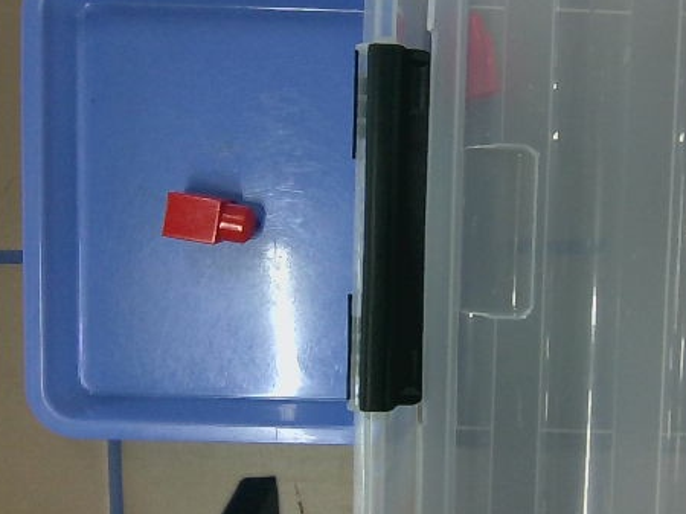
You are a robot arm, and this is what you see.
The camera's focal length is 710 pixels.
After swapping the clip @ (394, 226) with the red block @ (205, 218), is the red block @ (205, 218) on the left or right side of the clip @ (394, 226), as seen by the camera? Return JSON.
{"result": "right"}
With the gripper at the image centre, which of its sides is more likely to bump the red block @ (205, 218), right or left? Return JSON.
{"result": "left"}
